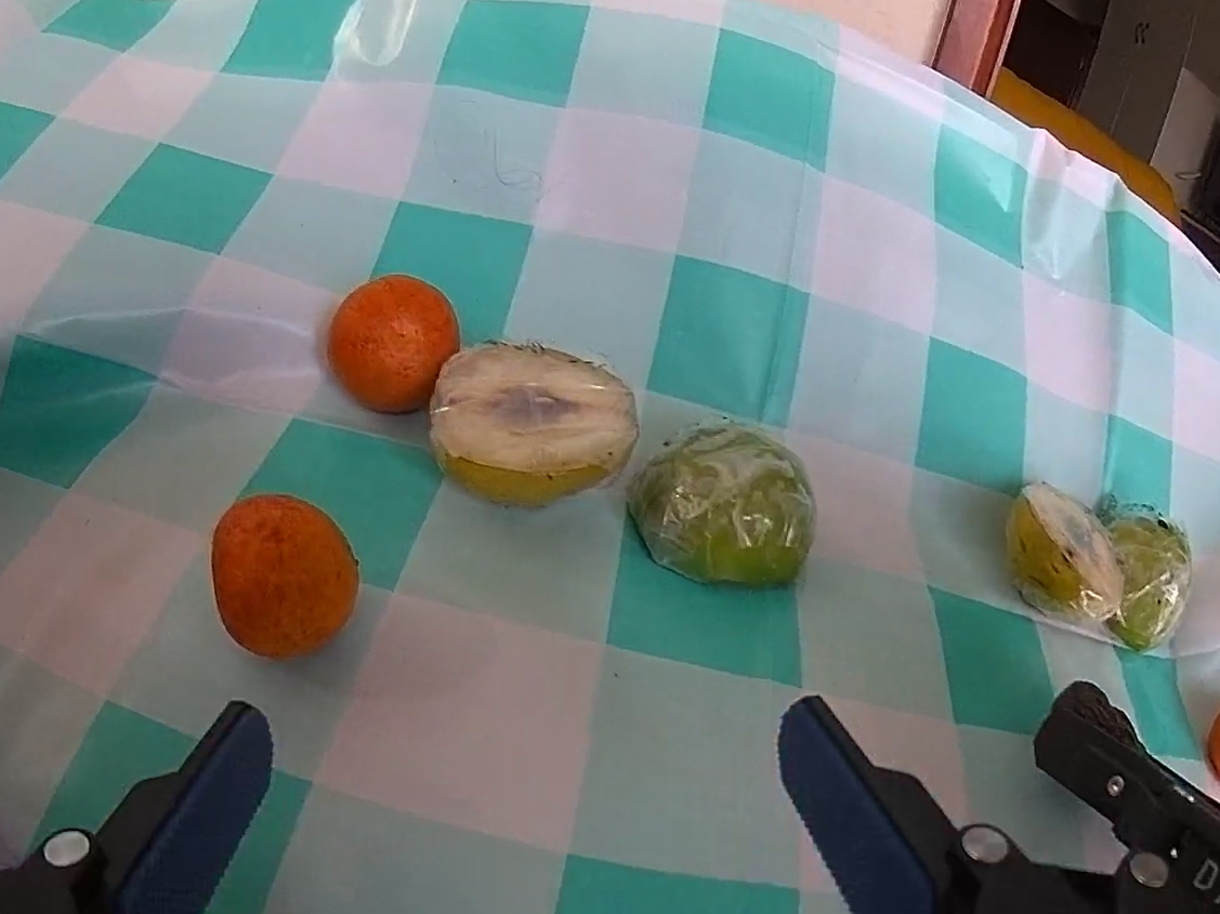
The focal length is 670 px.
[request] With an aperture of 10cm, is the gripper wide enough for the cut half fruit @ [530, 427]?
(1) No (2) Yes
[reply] 2
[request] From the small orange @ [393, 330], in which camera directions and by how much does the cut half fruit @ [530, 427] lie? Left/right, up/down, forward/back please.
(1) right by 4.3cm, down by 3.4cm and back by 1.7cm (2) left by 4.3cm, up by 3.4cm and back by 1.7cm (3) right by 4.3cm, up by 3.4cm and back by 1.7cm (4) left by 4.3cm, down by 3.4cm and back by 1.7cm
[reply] 1
